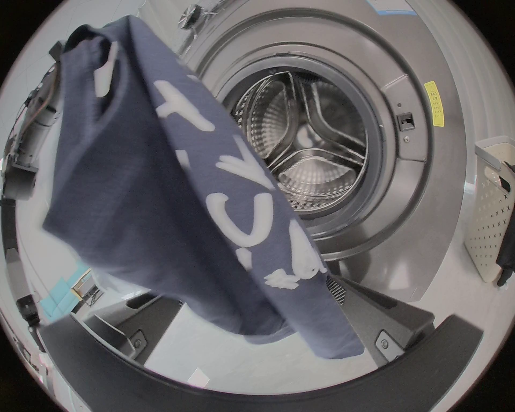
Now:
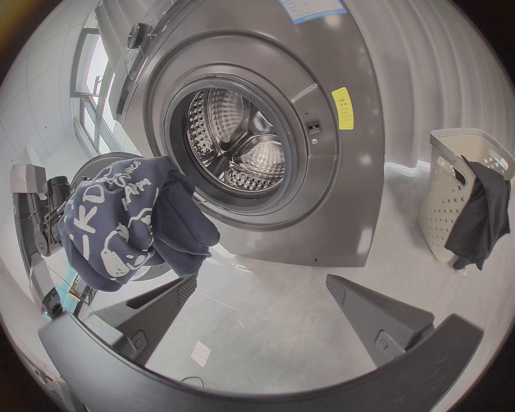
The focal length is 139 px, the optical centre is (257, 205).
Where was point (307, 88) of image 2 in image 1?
[398, 78]
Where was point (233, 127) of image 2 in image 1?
[275, 141]
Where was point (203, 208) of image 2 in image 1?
hidden
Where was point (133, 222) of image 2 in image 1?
moved
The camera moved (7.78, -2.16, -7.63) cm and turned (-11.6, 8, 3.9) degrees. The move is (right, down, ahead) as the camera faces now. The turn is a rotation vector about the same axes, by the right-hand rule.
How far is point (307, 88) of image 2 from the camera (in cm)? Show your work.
In image 1: (398, 78)
Lens distortion: too large to triangulate
Depth ≈ 14.0 cm
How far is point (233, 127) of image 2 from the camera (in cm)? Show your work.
In image 1: (275, 141)
Lens distortion: too large to triangulate
Depth ≈ 51.7 cm
